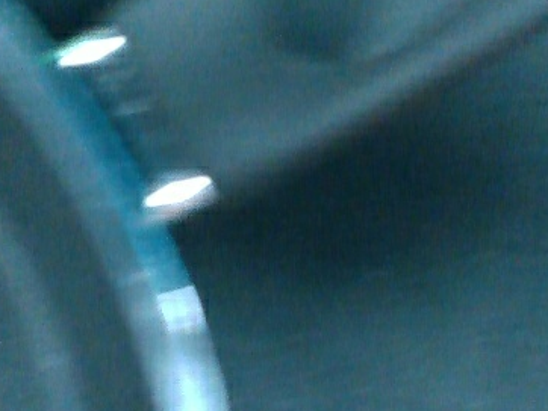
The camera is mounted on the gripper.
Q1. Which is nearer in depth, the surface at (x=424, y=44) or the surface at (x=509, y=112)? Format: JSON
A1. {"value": "surface at (x=424, y=44)"}

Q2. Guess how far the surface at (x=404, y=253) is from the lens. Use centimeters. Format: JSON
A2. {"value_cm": 15.0}

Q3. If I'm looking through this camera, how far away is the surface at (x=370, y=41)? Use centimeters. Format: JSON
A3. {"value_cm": 11.1}

